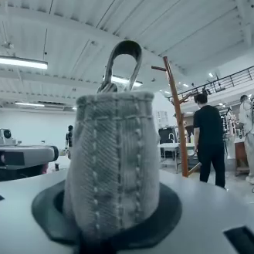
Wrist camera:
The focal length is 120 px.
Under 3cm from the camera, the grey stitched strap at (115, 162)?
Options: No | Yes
No

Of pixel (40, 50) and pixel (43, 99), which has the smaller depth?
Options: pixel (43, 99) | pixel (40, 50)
pixel (40, 50)

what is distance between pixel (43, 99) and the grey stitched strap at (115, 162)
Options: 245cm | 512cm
512cm

